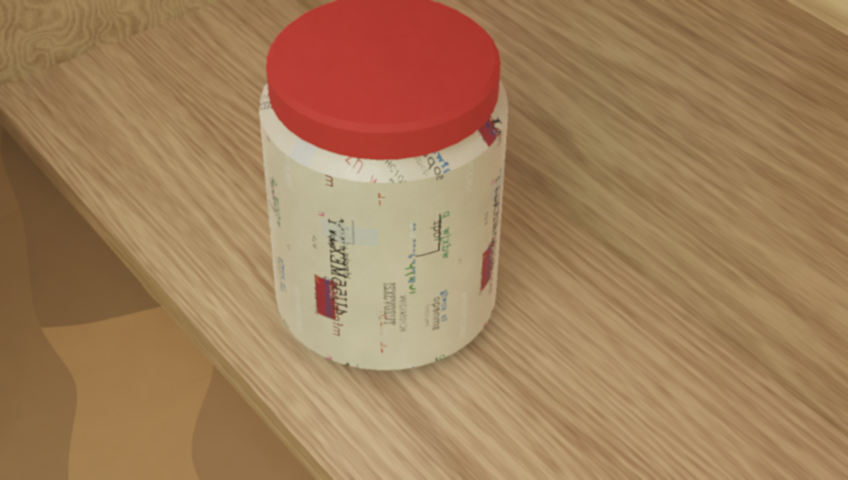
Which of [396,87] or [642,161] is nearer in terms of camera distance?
[396,87]

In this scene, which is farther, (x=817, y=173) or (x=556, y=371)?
(x=556, y=371)

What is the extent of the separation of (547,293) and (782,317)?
9.6 cm

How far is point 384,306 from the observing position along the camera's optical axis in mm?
484

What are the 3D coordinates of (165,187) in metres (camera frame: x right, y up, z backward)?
(-0.112, 0.023, -0.592)

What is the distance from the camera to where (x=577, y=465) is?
0.483m

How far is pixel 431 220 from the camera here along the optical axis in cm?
46.1

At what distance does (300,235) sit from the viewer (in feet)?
1.561

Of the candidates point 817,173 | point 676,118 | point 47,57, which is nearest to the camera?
point 817,173

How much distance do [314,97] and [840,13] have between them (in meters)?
0.259

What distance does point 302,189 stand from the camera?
0.459 m

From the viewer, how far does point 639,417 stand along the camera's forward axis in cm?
50.0

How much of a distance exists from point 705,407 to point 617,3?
0.152 metres

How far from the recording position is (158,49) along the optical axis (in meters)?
0.668

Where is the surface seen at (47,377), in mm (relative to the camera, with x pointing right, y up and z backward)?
(-146, -53, -527)

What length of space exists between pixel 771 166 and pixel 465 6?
0.545 ft

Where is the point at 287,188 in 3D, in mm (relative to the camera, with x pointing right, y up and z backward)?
(-47, 18, -466)

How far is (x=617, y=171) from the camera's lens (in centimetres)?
53.8

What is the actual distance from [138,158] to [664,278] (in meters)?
0.238

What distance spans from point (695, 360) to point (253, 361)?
0.169m

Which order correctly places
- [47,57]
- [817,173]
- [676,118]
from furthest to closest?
[47,57] > [676,118] > [817,173]

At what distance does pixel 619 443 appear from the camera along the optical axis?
0.491 m

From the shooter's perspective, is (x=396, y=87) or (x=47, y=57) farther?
(x=47, y=57)
